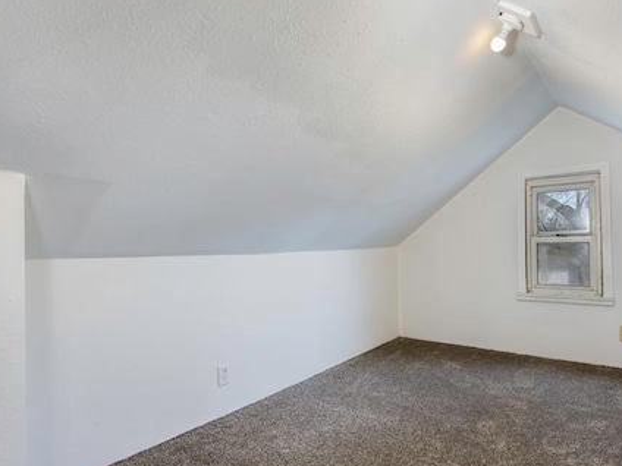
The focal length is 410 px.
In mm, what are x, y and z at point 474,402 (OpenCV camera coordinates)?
(970, 1001, 2306)

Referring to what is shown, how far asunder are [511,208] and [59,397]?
10.4 feet

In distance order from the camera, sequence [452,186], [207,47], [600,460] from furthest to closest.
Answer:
[452,186] > [600,460] > [207,47]

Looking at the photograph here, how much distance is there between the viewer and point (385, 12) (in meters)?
1.32

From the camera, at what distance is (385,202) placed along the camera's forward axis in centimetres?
277

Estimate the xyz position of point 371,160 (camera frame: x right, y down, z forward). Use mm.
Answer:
(329, -382, 2162)

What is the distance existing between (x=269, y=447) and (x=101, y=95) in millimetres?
1597

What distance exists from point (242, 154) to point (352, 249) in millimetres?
1878

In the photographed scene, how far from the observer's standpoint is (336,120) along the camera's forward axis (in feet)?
5.61

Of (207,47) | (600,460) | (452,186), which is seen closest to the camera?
(207,47)

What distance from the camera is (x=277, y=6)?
1129 millimetres

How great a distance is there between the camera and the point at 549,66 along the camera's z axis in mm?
2078

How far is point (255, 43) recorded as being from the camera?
1206mm

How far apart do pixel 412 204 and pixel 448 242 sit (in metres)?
0.73

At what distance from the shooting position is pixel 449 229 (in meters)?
3.55

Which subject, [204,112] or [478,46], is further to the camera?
[478,46]

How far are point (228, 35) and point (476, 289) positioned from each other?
299cm

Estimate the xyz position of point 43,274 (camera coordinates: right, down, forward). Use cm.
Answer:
(-102, 16, 163)

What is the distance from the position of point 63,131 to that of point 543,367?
319 centimetres

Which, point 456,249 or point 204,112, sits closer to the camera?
point 204,112

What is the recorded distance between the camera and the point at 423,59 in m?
1.65

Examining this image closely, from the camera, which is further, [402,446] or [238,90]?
[402,446]

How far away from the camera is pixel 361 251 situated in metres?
3.44
